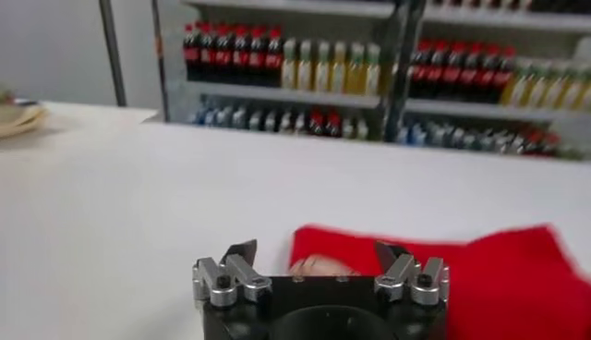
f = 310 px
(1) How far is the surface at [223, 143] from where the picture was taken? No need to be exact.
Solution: 0.6 meters
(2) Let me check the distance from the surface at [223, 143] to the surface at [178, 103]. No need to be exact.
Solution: 0.9 meters
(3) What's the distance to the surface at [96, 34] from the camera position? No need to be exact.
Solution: 1.8 meters
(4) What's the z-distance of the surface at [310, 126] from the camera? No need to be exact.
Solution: 1.4 meters
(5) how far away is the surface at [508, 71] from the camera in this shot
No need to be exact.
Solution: 1.3 meters
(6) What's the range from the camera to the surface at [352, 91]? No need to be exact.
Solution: 1.3 meters
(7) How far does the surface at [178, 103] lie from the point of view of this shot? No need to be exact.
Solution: 1.4 meters
